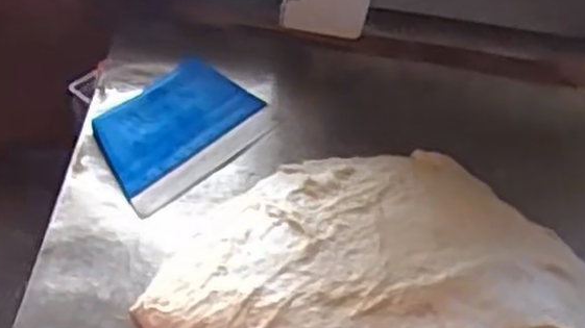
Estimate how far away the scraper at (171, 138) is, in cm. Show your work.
Edges: (122, 192), (264, 100)
Physical size ~ 17.9 cm
Apparent size = sqrt((264 - 122)**2 + (192 - 100)**2) = 169 px
Focal length ~ 820 px
Distance from the camera = focal length * physical size / apparent size = 820 * 17.9 / 169 = 86.9 cm
